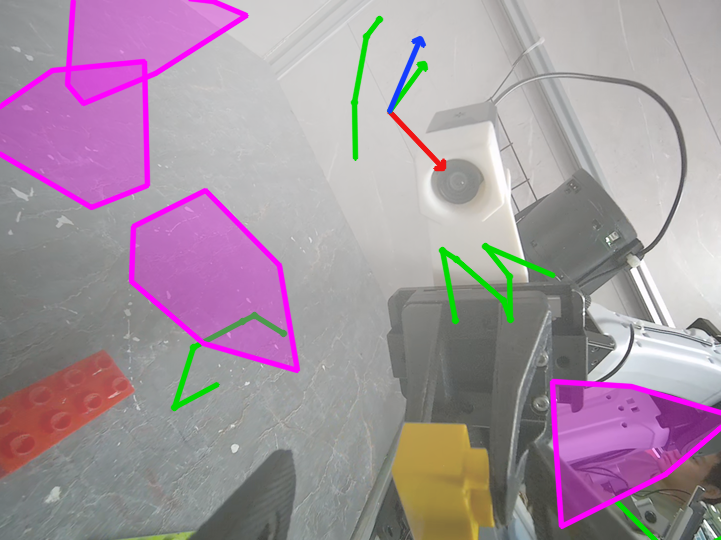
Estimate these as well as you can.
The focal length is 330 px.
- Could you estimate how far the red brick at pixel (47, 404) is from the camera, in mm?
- 175 millimeters.
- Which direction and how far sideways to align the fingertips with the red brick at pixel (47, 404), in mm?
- 193 millimeters to the left.
